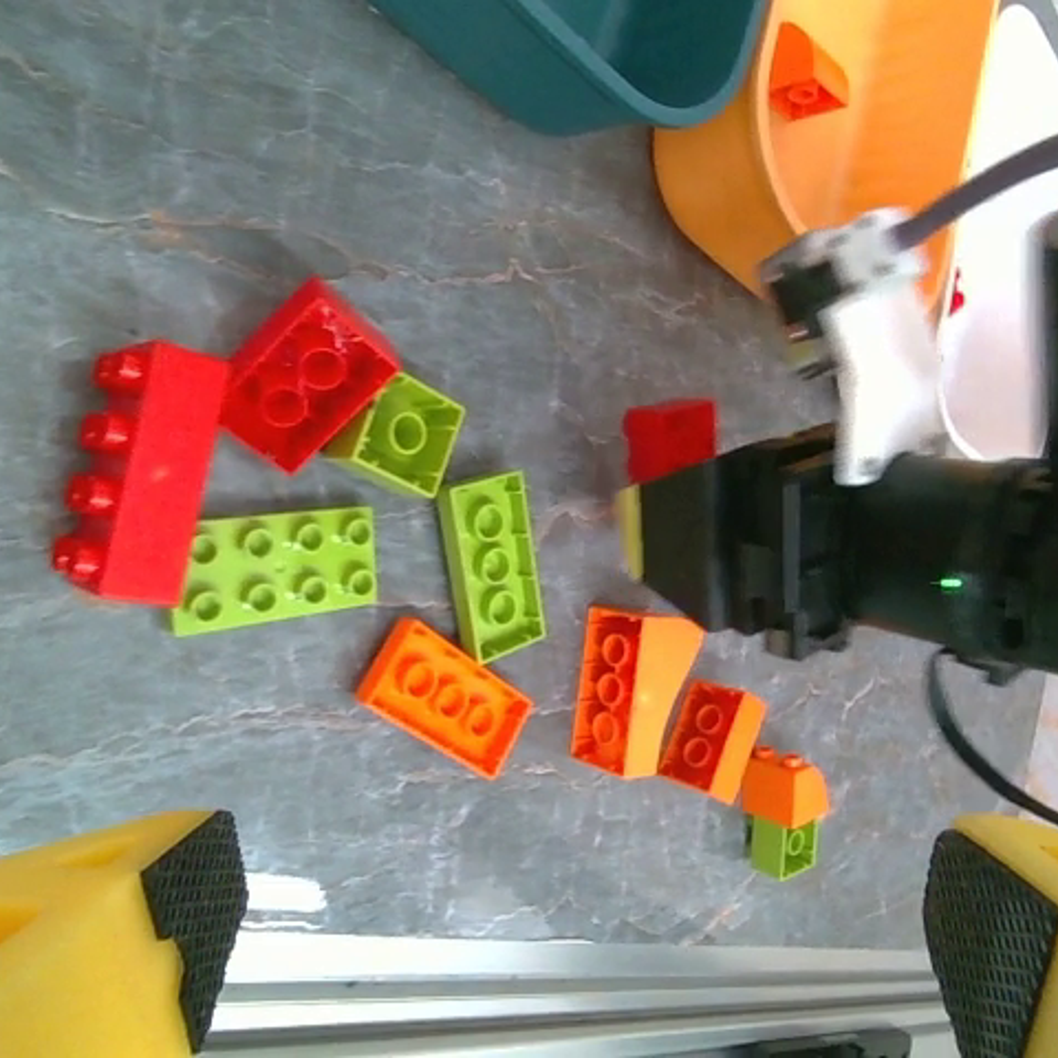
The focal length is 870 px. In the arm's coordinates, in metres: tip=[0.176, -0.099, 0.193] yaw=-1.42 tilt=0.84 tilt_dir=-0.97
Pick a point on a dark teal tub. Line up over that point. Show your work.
Dark teal tub: at (567, 67)
Spot straight below the gripper: (83, 609)
Offset right in the image ≈ 0.126 m
Offset up in the image ≈ 0.151 m
Image right, in the arm's axes = (cos(yaw), sin(yaw)) = (cos(-1.42), sin(-1.42)) = (0.150, -0.989)
Image up, in the arm's axes = (-sin(yaw), cos(yaw)) = (0.989, 0.150)
Move = offset right × image right + offset up × image up = 0.126 × (0.150, -0.989) + 0.151 × (0.989, 0.150) = (0.168, -0.102) m
Goal = tip + move = (0.176, -0.099) + (0.168, -0.102) = (0.344, -0.201) m
Distance to move = √(0.168² + (-0.102)²) = 0.197 m
Lined up before moving (within 0.02 m)? 0.197 ≥ 0.02, so no
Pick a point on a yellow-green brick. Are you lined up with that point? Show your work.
Yellow-green brick: at (488, 538)
Spot straight below the gripper: (83, 609)
Offset right in the image ≈ 0.127 m
Offset up in the image ≈ 0.007 m
Image right, in the arm's axes = (cos(yaw), sin(yaw)) = (cos(-1.42), sin(-1.42)) = (0.150, -0.989)
Image up, in the arm's axes = (-sin(yaw), cos(yaw)) = (0.989, 0.150)
Move = offset right × image right + offset up × image up = 0.127 × (0.150, -0.989) + 0.007 × (0.989, 0.150) = (0.026, -0.125) m
Goal = tip + move = (0.176, -0.099) + (0.026, -0.125) = (0.202, -0.224) m
Distance to move = √(0.026² + (-0.125)²) = 0.128 m
Lined up (within 0.02 m)? 0.128 ≥ 0.02, so no
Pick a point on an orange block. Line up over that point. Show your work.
Orange block: at (640, 655)
Spot straight below the gripper: (83, 609)
Offset right in the image ≈ 0.184 m
Offset up in the image ≈ -0.043 m
Image right, in the arm's axes = (cos(yaw), sin(yaw)) = (cos(-1.42), sin(-1.42)) = (0.150, -0.989)
Image up, in the arm's axes = (-sin(yaw), cos(yaw)) = (0.989, 0.150)
Move = offset right × image right + offset up × image up = 0.184 × (0.150, -0.989) + (-0.043) × (0.989, 0.150) = (-0.015, -0.188) m
Goal = tip + move = (0.176, -0.099) + (-0.015, -0.188) = (0.161, -0.287) m
Distance to move = √((-0.015)² + (-0.188)²) = 0.189 m
Lined up before moving (within 0.02 m)? 0.189 ≥ 0.02, so no
